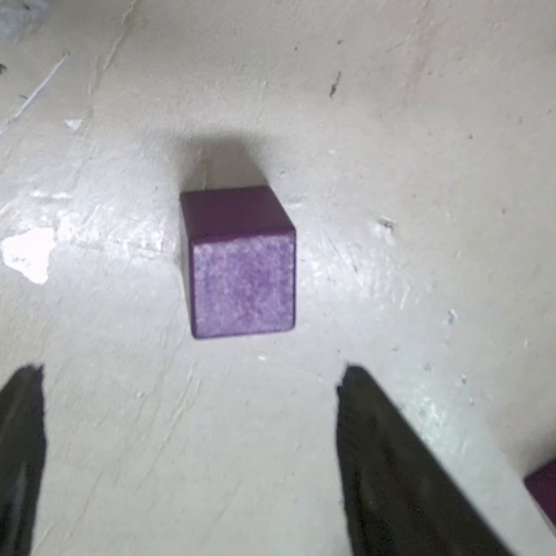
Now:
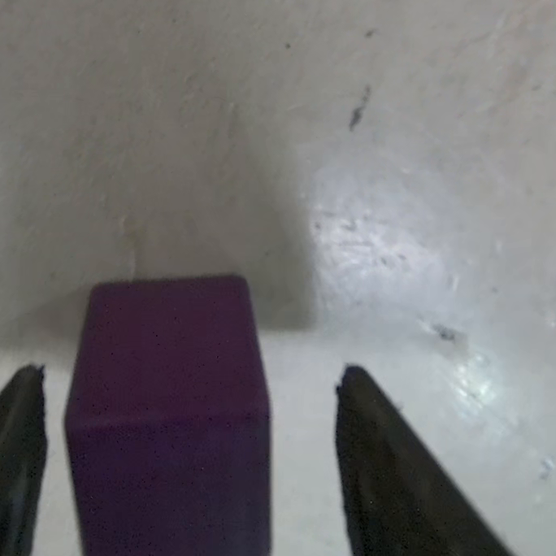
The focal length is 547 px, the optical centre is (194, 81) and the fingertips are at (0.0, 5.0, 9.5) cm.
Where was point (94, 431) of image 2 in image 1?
[203, 246]
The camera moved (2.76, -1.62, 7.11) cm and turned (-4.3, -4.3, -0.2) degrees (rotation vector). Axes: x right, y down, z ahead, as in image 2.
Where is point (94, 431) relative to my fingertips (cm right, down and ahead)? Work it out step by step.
Same point in image 1: (203, 246)
Lens distortion: small
Without the rotation = (203, 246) rotated by (4.3, 4.3, 0.2) degrees = (243, 203)
Disparity in y = 203 - 431 = -228 px
Pixels from centre = 203 - 81 = 122 px
Depth = (focal length * move down - pixels from centre * move ahead) / disparity = (547 * (-1.62) - 122 * 7.11) / (-228) = (-886.14 - 867.42) / (-228) = -1753.56 / (-228) = 7.7 cm
Right of the camera: about -1.4 cm
Down from the camera: about 4.6 cm
Offset = (right, down, depth) - fingertips = (-1.4, 4.6, 7.7) - (0.0, 5.0, 9.5) = (-1.4, -0.4, -1.8) cm
Is that point where the fingertips would close? maybe
